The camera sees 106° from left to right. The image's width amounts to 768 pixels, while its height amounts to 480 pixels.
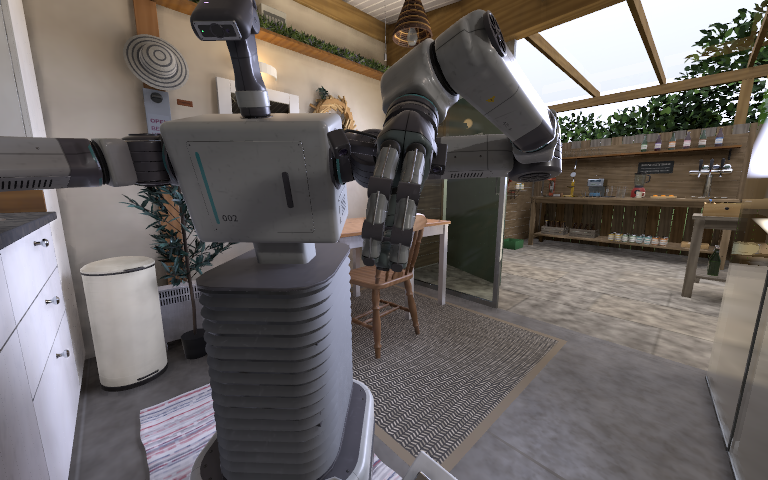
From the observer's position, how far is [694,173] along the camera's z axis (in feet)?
13.211

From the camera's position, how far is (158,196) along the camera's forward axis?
5.069 feet

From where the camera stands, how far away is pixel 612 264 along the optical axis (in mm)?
3953

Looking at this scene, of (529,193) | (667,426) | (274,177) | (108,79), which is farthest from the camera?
(529,193)

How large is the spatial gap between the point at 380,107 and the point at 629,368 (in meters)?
2.833

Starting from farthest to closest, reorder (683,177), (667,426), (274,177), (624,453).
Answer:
(683,177) → (667,426) → (624,453) → (274,177)

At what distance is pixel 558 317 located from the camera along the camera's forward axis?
229.0 centimetres

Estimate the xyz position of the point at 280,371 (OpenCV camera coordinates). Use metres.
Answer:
(-0.231, 0.294, 0.654)

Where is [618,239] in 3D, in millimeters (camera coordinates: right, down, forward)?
(3579, -8, 4468)

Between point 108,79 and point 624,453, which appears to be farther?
point 108,79

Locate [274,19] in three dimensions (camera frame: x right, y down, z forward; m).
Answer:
(-0.794, -1.600, 2.124)

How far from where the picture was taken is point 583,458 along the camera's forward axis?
1082 mm

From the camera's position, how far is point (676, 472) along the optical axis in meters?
1.029

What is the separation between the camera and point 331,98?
8.264 ft

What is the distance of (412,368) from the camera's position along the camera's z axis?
1.627 metres

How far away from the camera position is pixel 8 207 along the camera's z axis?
1157 mm

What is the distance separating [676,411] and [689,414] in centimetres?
4.4

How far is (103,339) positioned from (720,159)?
6606 mm

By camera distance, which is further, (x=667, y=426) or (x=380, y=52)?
(x=380, y=52)

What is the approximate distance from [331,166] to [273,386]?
51.7 cm

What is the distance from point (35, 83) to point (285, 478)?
2.083 metres

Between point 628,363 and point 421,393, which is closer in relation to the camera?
point 421,393

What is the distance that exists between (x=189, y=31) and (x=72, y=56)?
0.625 metres
